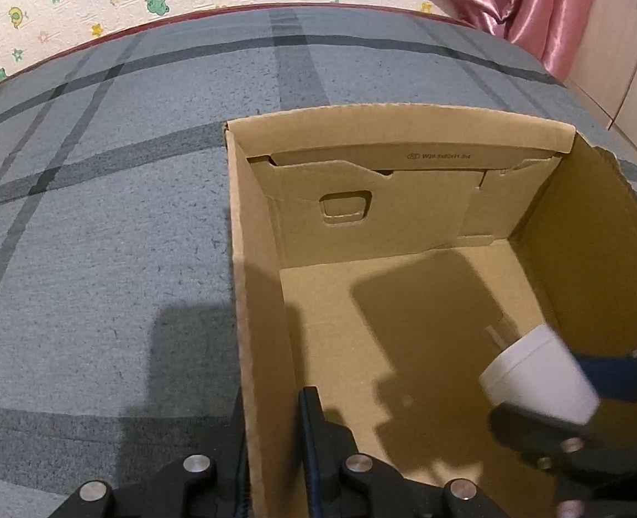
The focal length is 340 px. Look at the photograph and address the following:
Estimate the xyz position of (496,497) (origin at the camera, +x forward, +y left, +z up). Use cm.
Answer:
(14.2, -11.1, -13.0)

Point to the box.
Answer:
[257, 260]

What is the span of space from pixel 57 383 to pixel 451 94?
0.543m

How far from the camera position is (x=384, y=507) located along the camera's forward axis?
0.190ft

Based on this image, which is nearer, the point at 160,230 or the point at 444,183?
the point at 444,183

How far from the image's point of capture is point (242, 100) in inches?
14.34

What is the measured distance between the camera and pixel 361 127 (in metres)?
0.151

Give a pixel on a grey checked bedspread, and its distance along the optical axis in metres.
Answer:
(58, 260), 0.224 metres

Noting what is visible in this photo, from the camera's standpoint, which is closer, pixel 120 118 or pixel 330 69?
pixel 120 118

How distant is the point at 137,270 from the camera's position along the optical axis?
221 mm

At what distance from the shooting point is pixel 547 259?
21.7 centimetres

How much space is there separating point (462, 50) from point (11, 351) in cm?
83.5

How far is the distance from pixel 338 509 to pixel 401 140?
0.154 metres

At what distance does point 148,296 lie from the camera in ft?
0.686

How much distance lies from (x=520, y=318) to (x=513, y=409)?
0.124 meters

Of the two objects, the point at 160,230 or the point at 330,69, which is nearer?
the point at 160,230

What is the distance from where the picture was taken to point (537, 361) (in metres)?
0.120

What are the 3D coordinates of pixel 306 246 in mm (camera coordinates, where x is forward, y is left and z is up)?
(212, 7, 8)

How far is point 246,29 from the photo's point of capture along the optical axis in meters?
0.535
